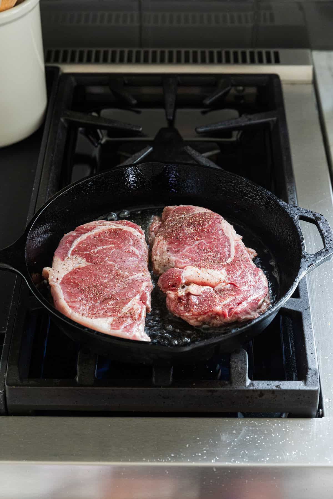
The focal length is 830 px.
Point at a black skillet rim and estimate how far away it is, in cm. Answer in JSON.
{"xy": [156, 345], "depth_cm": 83.3}
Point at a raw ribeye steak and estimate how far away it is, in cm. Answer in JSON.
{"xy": [103, 278], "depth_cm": 96.7}
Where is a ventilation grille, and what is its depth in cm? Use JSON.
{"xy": [159, 56], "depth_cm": 126.6}
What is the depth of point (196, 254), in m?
1.000
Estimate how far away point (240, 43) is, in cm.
127.2
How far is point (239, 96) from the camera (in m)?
1.237
